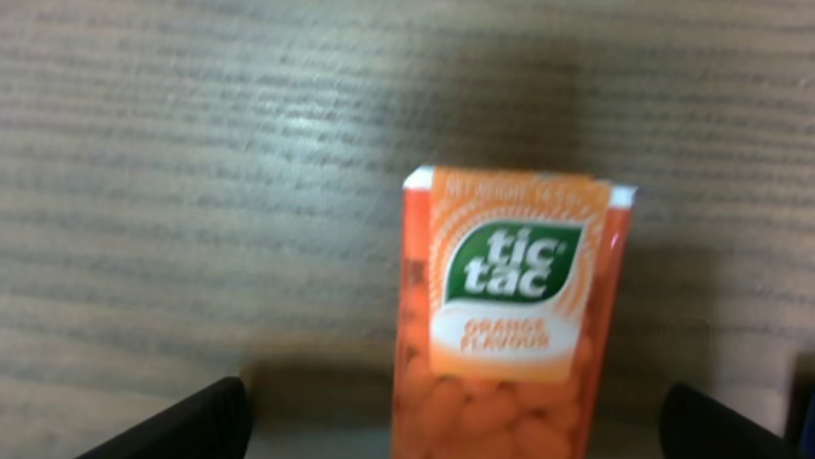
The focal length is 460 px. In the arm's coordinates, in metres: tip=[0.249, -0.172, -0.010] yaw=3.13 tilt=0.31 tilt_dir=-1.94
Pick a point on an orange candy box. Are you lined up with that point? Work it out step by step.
Orange candy box: at (507, 355)
Where the gripper would land: (447, 411)
Error right in the picture: about 0.007 m
Error up in the picture: about 0.024 m
Picture right, in the arm's axes = (cos(yaw), sin(yaw)) = (cos(3.13), sin(3.13)) = (-1.000, 0.012)
Picture up, in the arm's axes = (-sin(yaw), cos(yaw)) = (-0.012, -1.000)
Move = error right * picture right + error up * picture up = 0.007 * (-1.000, 0.012) + 0.024 * (-0.012, -1.000) = (-0.007, -0.024) m
New position = tip + move = (0.249, -0.172) + (-0.007, -0.024) = (0.242, -0.196) m
Distance to move = sqrt((-0.007)^2 + (-0.024)^2) = 0.025 m
Lined up (within 0.02 m)? 0.025 >= 0.02, so no
